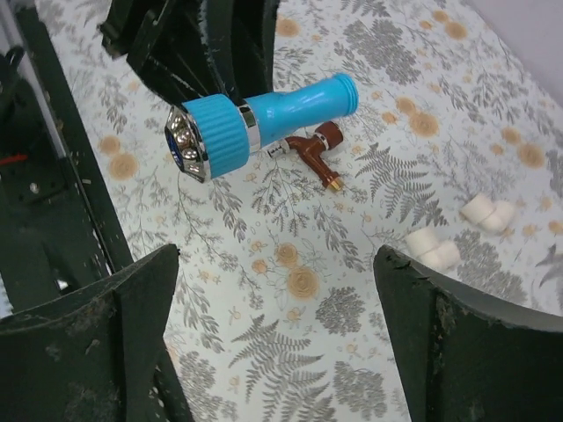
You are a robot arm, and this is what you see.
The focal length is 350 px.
Q: If the wrist camera rolled 180 degrees about its lens axis, on which side of the white elbow fitting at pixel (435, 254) would the red-brown faucet appear, left or right?
(A) left
(B) right
A: (B) right
Q: With y pointing up, when moving the mouse from the red-brown faucet to the white elbow fitting, is the vertical offset negative or positive?
(A) negative
(B) positive
A: (A) negative
Q: If a tool sweeps the white elbow fitting rightward in the camera image, does the white elbow fitting get closer to the red-brown faucet?
(A) no
(B) yes
A: (A) no
